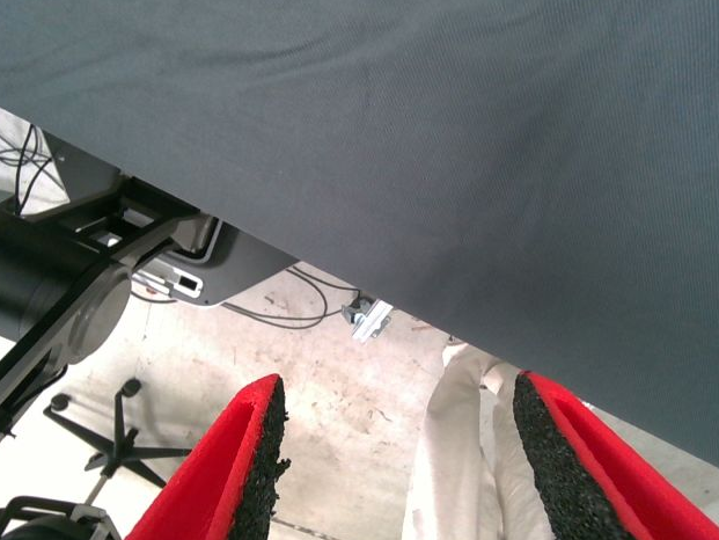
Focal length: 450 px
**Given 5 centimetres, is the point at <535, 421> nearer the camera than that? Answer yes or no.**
No.

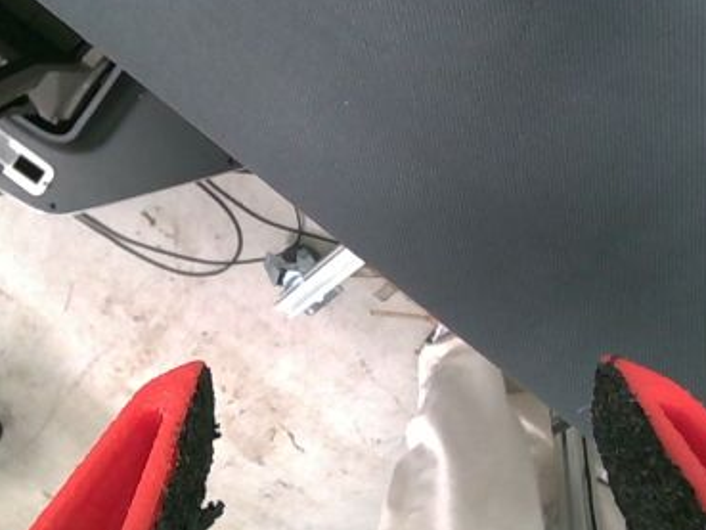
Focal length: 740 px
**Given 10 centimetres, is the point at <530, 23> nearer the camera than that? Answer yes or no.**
No.

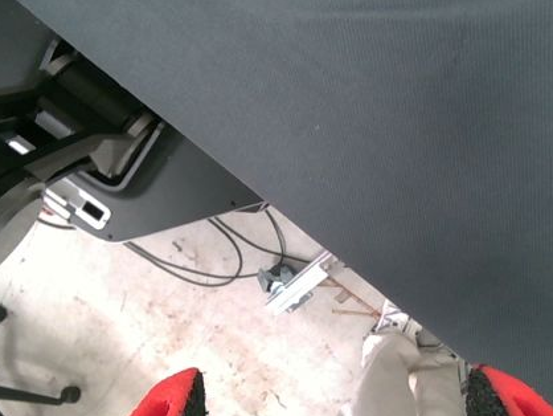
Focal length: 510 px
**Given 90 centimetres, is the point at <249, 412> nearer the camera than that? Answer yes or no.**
No.

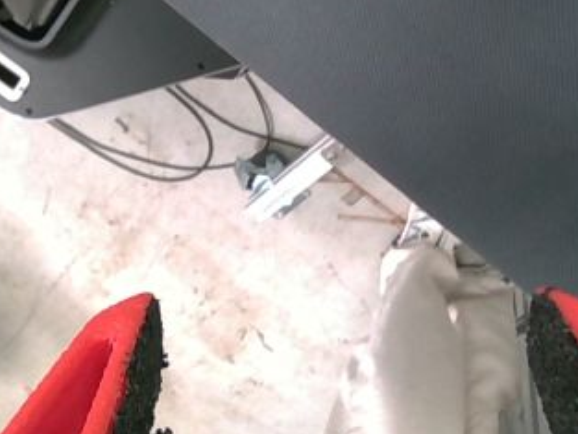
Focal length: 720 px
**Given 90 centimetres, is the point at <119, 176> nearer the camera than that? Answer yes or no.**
No.

